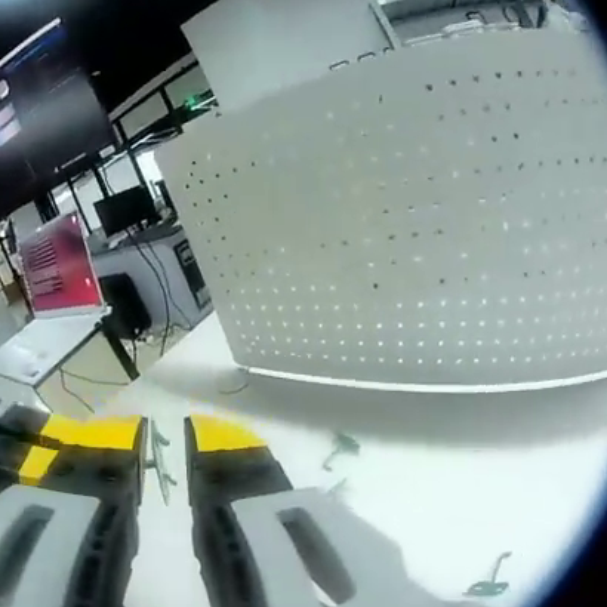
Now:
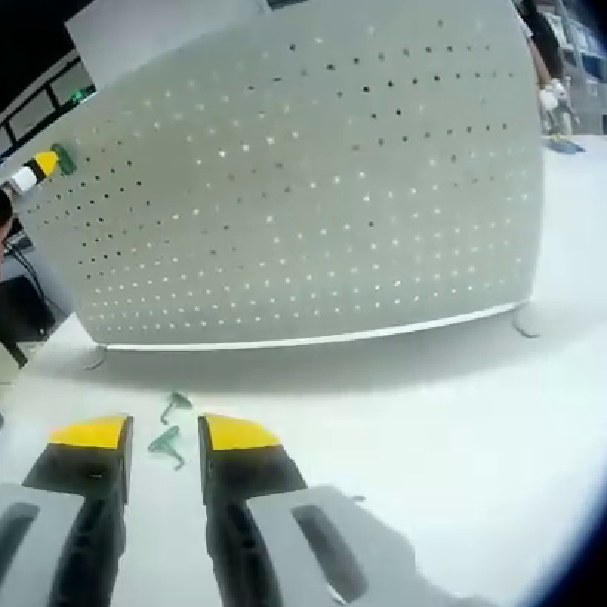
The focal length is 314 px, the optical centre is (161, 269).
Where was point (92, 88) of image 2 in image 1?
[209, 93]
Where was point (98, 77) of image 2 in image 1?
[216, 86]
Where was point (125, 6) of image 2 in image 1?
[242, 14]
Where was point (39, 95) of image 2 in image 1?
[152, 97]
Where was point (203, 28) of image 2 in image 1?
[322, 43]
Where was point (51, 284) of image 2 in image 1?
[152, 287]
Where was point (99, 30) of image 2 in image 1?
[217, 37]
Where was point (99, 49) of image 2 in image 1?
[218, 57]
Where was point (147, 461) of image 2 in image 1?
hidden
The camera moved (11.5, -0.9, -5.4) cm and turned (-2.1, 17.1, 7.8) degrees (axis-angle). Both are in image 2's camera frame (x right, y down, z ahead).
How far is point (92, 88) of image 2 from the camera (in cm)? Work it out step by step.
Match in image 1: (209, 93)
Lens distortion: too large to triangulate
Estimated depth ≈ 332.9 cm
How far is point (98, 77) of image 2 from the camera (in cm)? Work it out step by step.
Match in image 1: (216, 86)
Lens distortion: too large to triangulate
Estimated depth ≈ 256.3 cm
